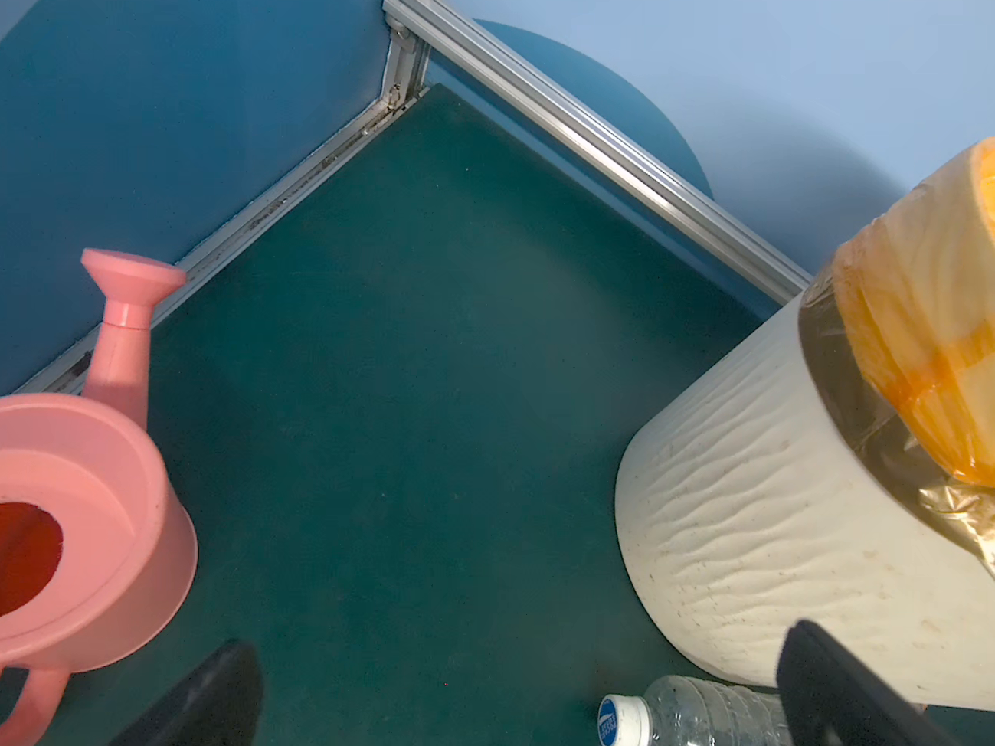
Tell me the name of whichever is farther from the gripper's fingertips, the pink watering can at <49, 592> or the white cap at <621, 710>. The white cap
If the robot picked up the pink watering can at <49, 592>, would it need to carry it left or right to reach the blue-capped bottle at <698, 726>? Right
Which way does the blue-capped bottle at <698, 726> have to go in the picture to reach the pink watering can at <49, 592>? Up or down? Up
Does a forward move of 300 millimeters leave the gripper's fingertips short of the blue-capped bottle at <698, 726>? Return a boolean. False
